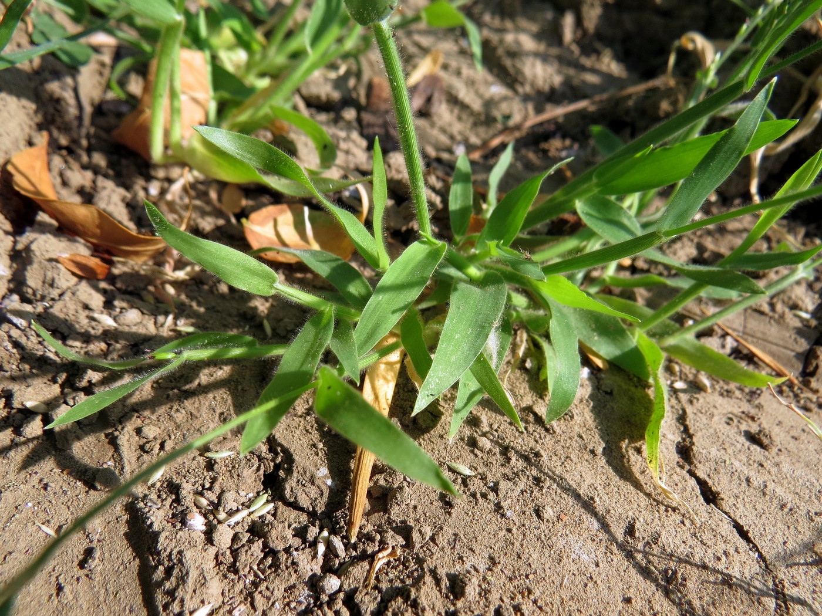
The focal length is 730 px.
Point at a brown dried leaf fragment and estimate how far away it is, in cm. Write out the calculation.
Pixel: (382, 403)
Edges: (351, 540), (392, 332)
Size in the image = √((392 - 351)² + (540 - 332)²) = 212 px
Real size ≈ 3.7 cm
Distance from the camera = focal length · real size / size in the image = 730 · 3.7 / 212 = 12.7 cm
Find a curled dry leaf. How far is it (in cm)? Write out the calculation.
Pixel: (76, 213)
Edges: (9, 160), (147, 259)
Size in the image = √((147 - 9)² + (259 - 160)²) = 170 px
Real size ≈ 3.4 cm
Distance from the camera = focal length · real size / size in the image = 730 · 3.4 / 170 = 14.6 cm
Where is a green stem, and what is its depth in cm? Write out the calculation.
Pixel: (404, 121)
Edges: (382, 22), (428, 236)
Size in the image = √((428 - 382)² + (236 - 22)²) = 219 px
Real size ≈ 3.6 cm
Distance from the camera = focal length · real size / size in the image = 730 · 3.6 / 219 = 12.0 cm
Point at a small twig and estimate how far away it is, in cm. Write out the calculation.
Pixel: (561, 112)
Edges: (468, 156), (665, 75)
Size in the image = √((665 - 468)² + (156 - 75)²) = 213 px
Real size ≈ 5.6 cm
Distance from the camera = focal length · real size / size in the image = 730 · 5.6 / 213 = 19.2 cm
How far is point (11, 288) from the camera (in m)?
0.136
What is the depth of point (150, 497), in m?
0.118
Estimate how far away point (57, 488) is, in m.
0.117
